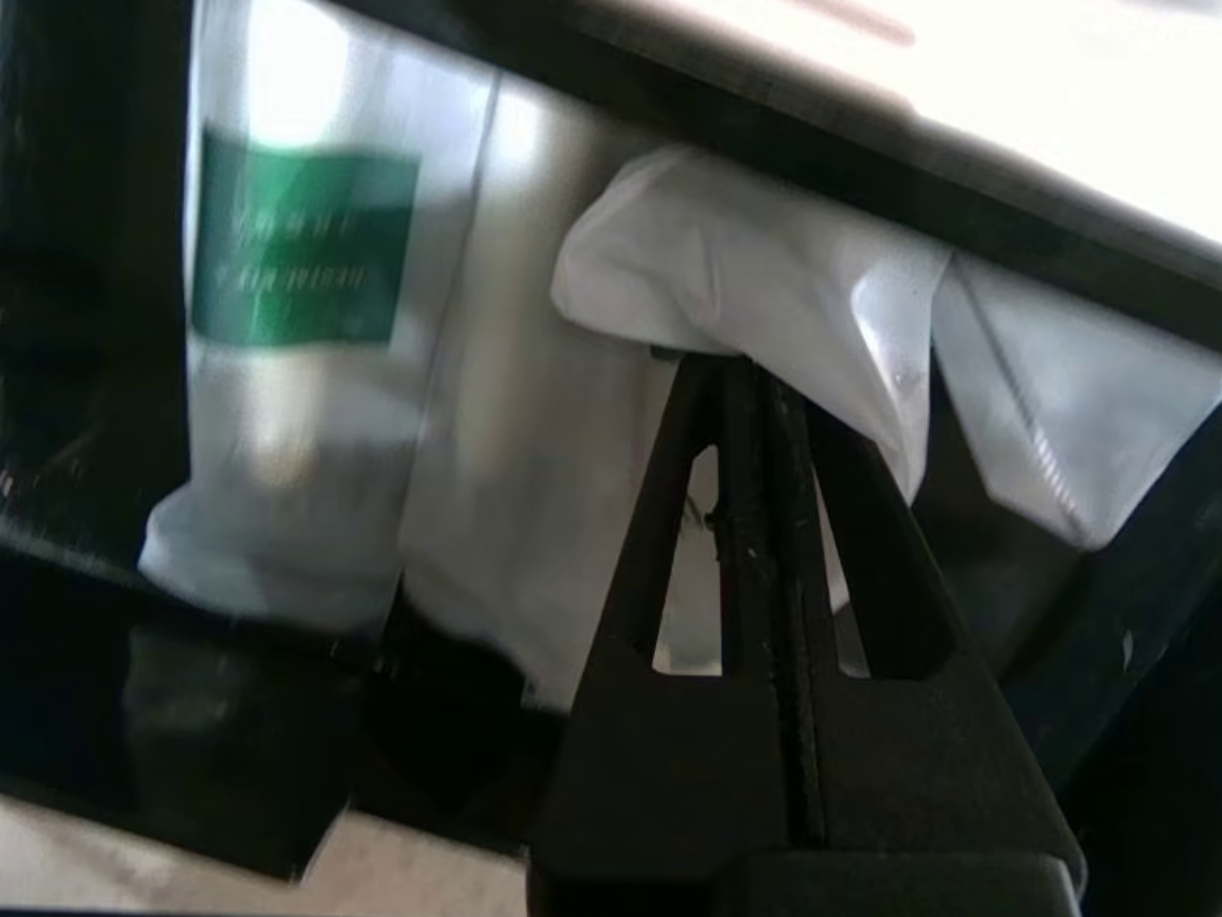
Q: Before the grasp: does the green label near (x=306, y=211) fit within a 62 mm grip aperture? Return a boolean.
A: True
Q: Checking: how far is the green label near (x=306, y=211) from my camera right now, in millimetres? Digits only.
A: 126
